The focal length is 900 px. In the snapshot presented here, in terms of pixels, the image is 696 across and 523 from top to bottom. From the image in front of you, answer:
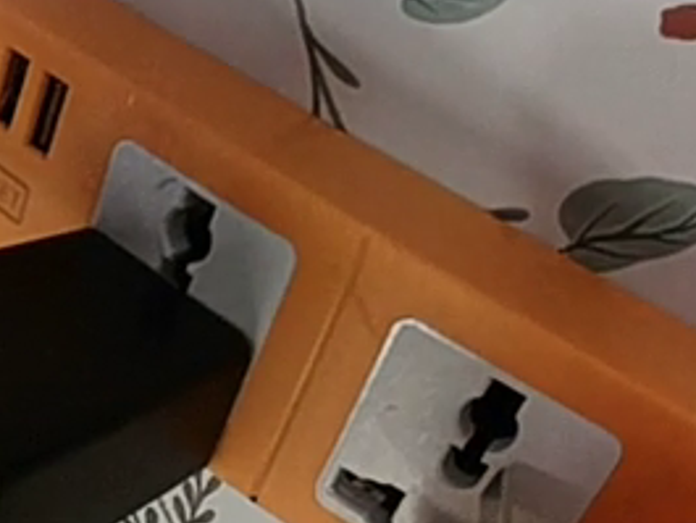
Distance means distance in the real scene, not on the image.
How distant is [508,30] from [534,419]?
0.195 ft

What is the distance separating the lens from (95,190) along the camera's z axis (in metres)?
0.133

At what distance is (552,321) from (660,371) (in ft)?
0.053

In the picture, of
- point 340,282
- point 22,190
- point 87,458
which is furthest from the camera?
point 22,190

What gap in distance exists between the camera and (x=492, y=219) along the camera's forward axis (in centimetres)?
13.5

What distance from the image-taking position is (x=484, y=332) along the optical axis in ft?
0.364

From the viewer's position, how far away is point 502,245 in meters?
0.128

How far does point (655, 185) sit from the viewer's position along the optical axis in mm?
128

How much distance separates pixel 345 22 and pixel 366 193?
0.114ft

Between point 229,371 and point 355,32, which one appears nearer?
point 229,371

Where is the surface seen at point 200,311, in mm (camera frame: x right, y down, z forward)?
(-21, 7, 125)

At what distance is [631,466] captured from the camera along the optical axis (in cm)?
10.7

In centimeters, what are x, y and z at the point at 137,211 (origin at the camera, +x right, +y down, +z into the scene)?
(-3.1, -0.7, 13.0)

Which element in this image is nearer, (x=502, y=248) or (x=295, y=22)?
(x=502, y=248)

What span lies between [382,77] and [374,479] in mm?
63

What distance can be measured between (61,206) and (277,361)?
43 millimetres

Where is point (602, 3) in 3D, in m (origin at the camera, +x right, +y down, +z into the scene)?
(0.038, -0.038, 0.125)

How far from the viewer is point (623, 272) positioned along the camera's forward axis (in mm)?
132

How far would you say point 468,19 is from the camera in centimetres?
13.4

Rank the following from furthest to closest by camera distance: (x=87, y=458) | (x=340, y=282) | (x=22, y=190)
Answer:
(x=22, y=190)
(x=340, y=282)
(x=87, y=458)

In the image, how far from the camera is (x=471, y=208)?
0.446ft

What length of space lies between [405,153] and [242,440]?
5.2 centimetres
